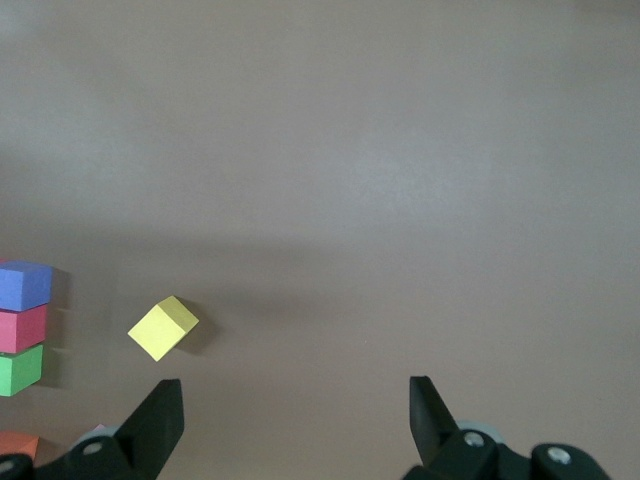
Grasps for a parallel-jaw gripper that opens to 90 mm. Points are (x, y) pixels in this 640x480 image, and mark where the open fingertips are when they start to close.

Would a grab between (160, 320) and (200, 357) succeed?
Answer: No

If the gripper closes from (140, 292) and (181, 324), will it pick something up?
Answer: No

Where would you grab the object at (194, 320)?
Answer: [[147, 306], [184, 346]]

